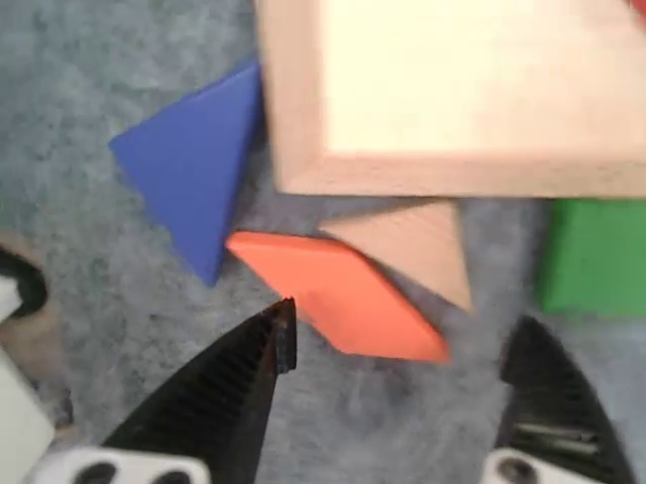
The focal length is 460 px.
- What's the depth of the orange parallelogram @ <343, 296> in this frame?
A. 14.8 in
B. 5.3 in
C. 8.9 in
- B. 5.3 in
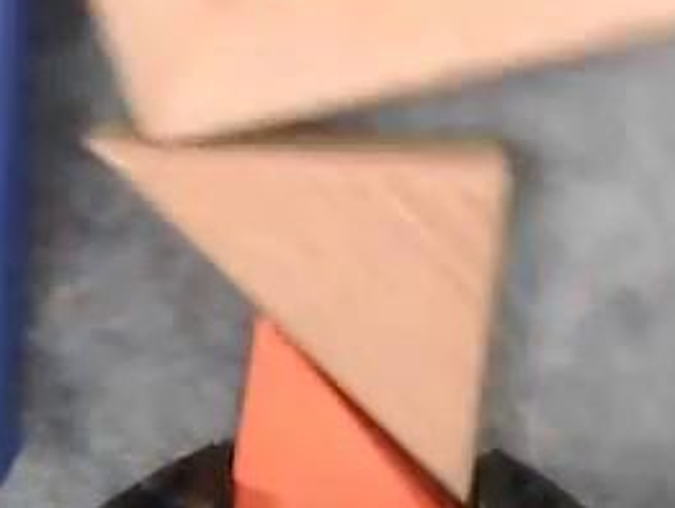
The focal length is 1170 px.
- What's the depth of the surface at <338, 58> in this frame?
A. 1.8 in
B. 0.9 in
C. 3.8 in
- C. 3.8 in
